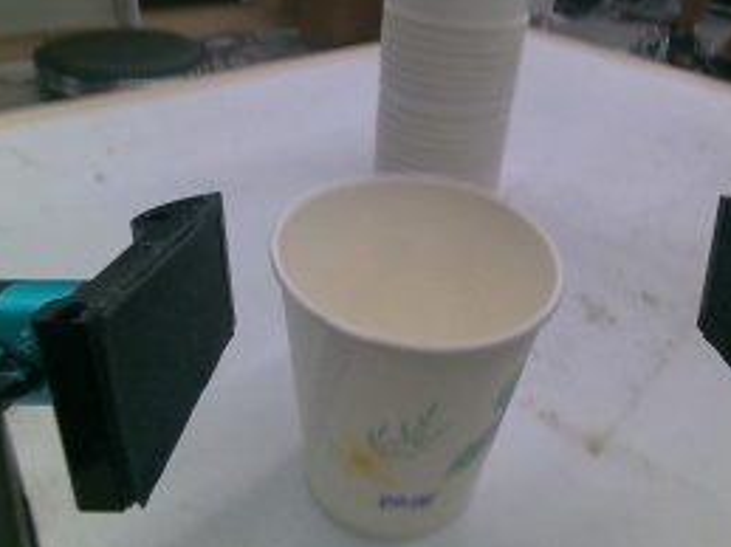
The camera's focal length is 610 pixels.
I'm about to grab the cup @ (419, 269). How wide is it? 5.7 cm.
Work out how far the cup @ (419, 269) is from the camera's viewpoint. 17.0 cm.
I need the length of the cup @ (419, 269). 9.6 cm.
